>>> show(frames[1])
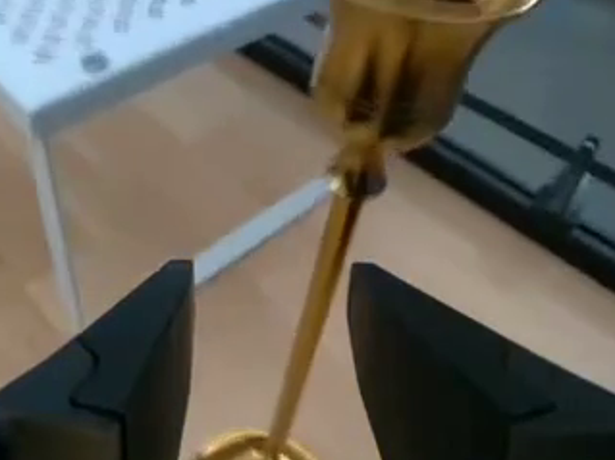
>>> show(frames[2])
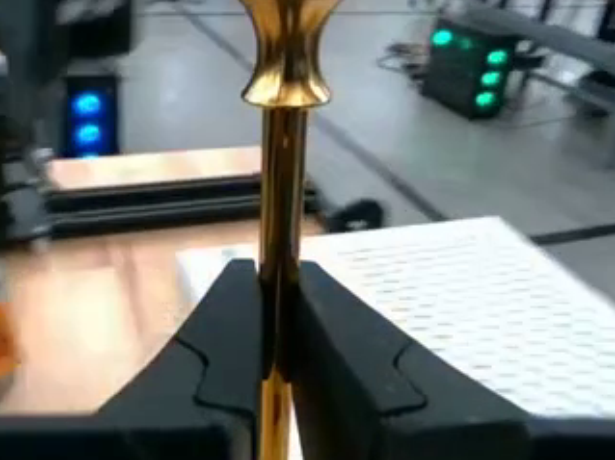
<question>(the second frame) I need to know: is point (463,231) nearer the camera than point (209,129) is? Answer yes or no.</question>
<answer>Yes.</answer>
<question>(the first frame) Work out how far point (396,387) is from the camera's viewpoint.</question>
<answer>Around 0.089 metres.</answer>
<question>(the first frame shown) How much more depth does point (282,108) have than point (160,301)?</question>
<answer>Around 0.354 metres.</answer>
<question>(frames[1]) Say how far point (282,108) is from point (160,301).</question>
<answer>Around 0.366 metres.</answer>
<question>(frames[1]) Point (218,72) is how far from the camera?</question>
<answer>Around 0.457 metres.</answer>
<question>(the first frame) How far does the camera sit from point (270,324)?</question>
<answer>Around 0.323 metres.</answer>
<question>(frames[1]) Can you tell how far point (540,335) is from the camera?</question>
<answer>Around 0.344 metres.</answer>
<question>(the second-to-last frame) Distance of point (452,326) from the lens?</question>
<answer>Around 0.083 metres.</answer>
